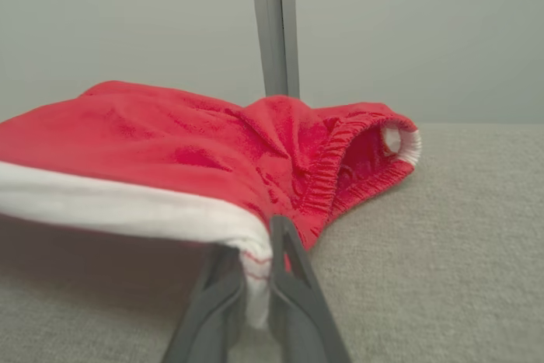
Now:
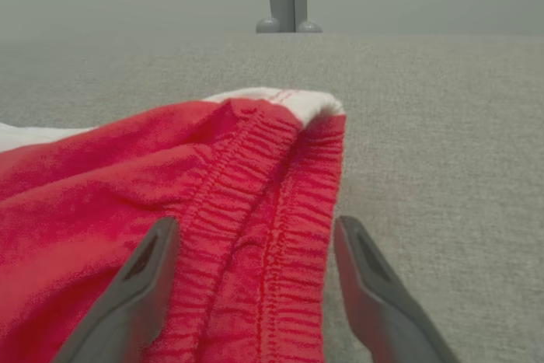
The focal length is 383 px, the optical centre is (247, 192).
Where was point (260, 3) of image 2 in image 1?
[256, 87]
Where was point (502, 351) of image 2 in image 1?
out of view
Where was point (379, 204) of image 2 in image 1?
[368, 315]
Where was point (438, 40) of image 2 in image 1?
[423, 131]
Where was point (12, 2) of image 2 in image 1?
[22, 85]
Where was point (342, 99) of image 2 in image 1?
hidden
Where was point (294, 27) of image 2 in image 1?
hidden
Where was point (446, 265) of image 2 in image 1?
out of view
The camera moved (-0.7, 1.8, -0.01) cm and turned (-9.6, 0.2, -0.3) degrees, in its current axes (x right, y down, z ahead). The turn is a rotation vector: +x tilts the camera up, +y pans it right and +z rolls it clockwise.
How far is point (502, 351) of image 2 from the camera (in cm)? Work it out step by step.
Same point in image 1: out of view, so can't triangulate
Depth ≈ 11.2 cm
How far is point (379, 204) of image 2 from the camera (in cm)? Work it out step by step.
Same point in image 1: (368, 315)
Lens distortion: small
Corrected for the turn = (368, 315) rotated by (9.6, -0.2, 0.3) degrees = (361, 248)
Shift in y = 248 - 204 = 44 px
Pixels from centre = 248 - 192 = 56 px
Depth = (focal length × move down - pixels from centre × move ahead) / shift = (383 × 1.8 - 56 × (-0.01)) / 44 = (689.4 - (-0.56)) / 44 = 689.96 / 44 = 15.7 cm
